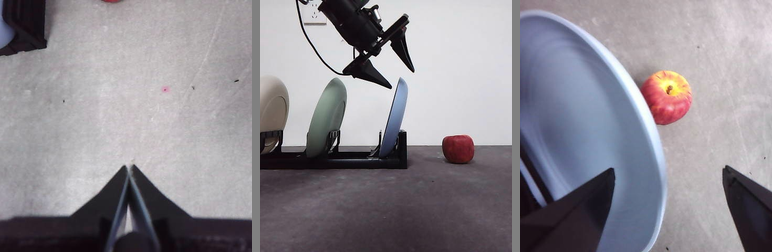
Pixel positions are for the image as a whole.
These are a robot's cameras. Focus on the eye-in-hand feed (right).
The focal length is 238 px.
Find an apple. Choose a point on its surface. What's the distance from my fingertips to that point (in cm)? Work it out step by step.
Where the fingertips would meet: at (670, 183), depth ≈ 12.3 cm
Apple: at (666, 96), depth ≈ 32.2 cm
Forward = object depth - fingertip depth = 32.2 - 12.3 = 19.9 cm
Right of the fingertips ≈ -0.5 cm
Down from the fingertips ≈ -7.0 cm
Straight-line distance = sqrt(forward^2 + right^2 + down^2) = sqrt(19.9^2 + (-0.5)^2 + (-7.0)^2) = 21.1 cm
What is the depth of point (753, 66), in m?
0.540
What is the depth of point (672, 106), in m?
0.322
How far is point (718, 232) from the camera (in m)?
0.363
